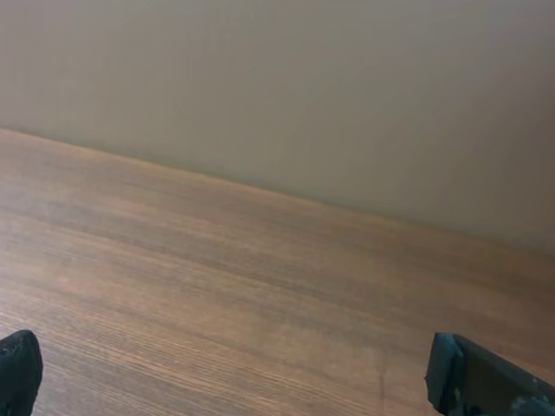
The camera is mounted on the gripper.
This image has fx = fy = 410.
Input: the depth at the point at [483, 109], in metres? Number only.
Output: 0.570
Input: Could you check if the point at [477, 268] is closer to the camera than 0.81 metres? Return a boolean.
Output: True
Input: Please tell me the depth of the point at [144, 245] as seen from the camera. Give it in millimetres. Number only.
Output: 450
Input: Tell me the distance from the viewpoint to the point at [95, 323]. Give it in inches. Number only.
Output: 13.3
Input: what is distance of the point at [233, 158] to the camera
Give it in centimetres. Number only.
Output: 65.0
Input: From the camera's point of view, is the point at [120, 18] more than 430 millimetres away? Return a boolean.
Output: True
